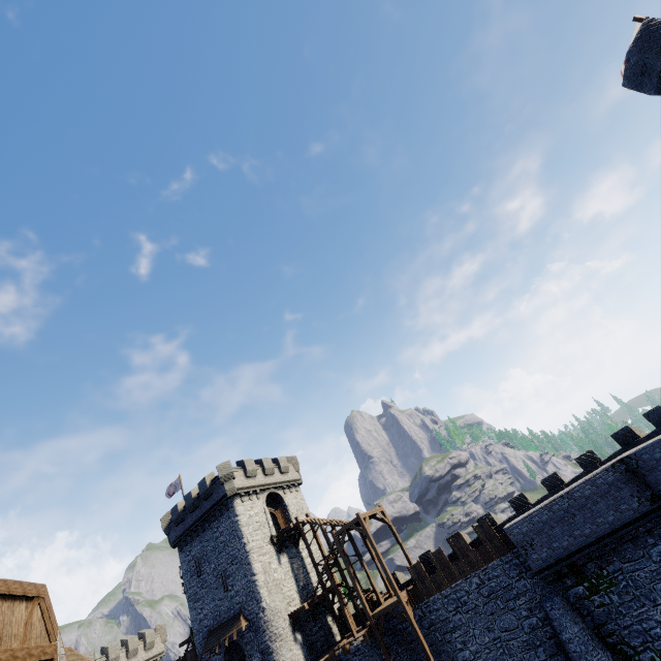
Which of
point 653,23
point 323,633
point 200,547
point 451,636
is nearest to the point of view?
point 653,23

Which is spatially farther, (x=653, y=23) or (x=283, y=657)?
(x=283, y=657)

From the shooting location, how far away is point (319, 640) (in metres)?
27.4

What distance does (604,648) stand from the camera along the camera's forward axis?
17.6m

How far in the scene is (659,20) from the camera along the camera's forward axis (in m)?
10.6

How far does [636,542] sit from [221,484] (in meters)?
30.8

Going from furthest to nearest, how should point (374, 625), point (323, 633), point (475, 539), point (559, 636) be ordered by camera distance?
point (323, 633), point (475, 539), point (374, 625), point (559, 636)

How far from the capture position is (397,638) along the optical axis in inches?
932

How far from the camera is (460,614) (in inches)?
869

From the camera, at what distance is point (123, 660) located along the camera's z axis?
39.0m

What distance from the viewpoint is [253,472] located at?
34.3 m

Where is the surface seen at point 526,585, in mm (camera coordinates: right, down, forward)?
(12149, 15803, 20516)

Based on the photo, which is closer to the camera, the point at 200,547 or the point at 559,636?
the point at 559,636

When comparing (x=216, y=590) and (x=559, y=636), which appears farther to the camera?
(x=216, y=590)

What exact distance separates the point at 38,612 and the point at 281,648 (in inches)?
860

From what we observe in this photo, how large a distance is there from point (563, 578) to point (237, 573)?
81.5ft

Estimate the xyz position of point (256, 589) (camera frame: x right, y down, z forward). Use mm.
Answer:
(-6138, 21503, 27469)

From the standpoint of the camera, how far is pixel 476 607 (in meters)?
21.6

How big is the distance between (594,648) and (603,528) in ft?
19.5

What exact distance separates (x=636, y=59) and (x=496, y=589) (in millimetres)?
27620

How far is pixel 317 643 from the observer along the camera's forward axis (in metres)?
27.0

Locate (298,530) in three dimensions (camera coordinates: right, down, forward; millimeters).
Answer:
(-3163, 20068, 33188)

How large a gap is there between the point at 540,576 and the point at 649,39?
1024 inches
